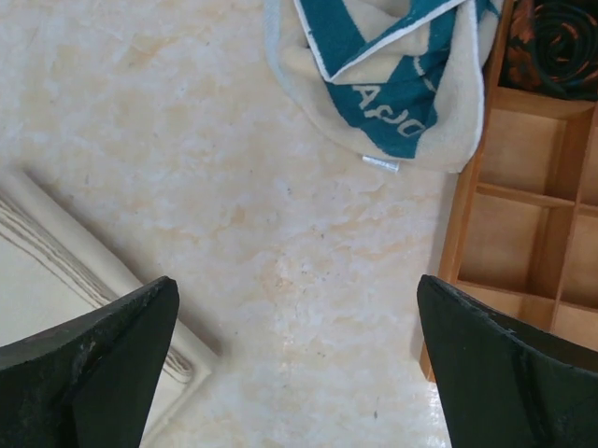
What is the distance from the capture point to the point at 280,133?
0.414 meters

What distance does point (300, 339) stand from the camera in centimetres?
40.4

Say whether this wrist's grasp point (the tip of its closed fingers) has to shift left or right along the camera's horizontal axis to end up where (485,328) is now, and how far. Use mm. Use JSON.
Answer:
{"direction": "right", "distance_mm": 45}

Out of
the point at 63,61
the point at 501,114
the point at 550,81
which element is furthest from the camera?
the point at 63,61

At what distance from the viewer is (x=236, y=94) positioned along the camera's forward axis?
42.1cm

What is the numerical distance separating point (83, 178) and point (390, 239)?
0.332 meters

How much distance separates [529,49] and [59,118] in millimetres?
465

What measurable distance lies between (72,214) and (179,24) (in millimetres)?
235

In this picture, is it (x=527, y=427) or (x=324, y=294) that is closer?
(x=527, y=427)

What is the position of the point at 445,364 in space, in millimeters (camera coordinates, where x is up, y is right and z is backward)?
(-42, 44, -119)

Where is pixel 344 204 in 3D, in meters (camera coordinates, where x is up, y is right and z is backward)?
(0.019, 0.045, -0.403)

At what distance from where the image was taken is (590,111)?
13.13 inches

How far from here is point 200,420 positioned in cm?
41.5

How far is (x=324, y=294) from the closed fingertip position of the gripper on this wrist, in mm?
260

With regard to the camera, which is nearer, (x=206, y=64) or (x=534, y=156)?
(x=534, y=156)

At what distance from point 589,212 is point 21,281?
529 mm

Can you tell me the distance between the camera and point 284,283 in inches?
16.07

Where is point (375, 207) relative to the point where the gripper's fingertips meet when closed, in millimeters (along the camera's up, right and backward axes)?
(38, 76, -250)

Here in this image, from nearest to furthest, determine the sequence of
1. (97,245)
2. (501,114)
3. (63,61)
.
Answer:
(501,114) < (97,245) < (63,61)

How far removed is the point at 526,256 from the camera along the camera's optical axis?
375 millimetres

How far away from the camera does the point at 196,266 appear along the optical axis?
0.421 meters

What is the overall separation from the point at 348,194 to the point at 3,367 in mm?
353

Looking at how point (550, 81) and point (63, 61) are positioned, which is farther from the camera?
point (63, 61)

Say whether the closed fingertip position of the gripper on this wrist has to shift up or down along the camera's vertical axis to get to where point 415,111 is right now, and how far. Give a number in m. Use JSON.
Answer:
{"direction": "up", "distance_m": 0.126}

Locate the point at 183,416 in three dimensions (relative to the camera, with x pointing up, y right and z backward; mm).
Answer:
(-200, -119, -417)

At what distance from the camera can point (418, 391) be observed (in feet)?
1.267

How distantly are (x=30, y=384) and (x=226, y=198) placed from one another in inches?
13.99
